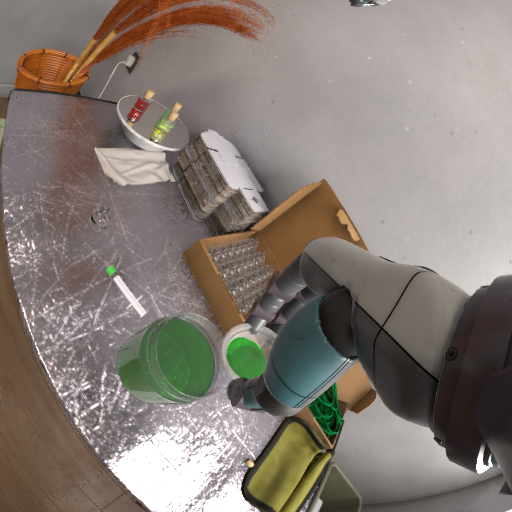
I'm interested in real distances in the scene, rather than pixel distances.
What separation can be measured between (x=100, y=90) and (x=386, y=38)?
4.174 ft

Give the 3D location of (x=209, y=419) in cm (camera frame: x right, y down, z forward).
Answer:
(-6.6, 23.2, 28.3)

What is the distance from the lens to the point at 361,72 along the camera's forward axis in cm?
37.4

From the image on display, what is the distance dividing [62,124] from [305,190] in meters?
0.490

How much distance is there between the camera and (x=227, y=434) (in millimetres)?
287

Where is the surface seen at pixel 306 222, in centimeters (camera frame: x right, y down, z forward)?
(10.0, -6.7, 46.9)

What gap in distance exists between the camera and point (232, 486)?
0.234 metres

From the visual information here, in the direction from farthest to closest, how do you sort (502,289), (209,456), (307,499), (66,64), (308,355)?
(66,64), (307,499), (209,456), (308,355), (502,289)

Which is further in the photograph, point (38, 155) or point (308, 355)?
point (38, 155)

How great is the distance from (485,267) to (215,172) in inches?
22.83

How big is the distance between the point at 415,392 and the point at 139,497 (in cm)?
31.1

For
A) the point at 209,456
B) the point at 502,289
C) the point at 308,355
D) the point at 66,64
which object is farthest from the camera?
the point at 66,64

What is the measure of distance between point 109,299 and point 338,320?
0.288 m

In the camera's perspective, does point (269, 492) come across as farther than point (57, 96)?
No

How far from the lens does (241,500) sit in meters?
0.225

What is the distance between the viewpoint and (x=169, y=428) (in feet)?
0.773

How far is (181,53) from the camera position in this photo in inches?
22.79

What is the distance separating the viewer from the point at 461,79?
0.268m

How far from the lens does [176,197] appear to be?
468 millimetres

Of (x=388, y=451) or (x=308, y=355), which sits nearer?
(x=308, y=355)

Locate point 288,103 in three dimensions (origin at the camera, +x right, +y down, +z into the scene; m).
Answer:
(0.074, -0.347, 0.469)

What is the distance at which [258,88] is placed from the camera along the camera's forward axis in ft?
1.618

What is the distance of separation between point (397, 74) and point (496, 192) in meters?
0.313
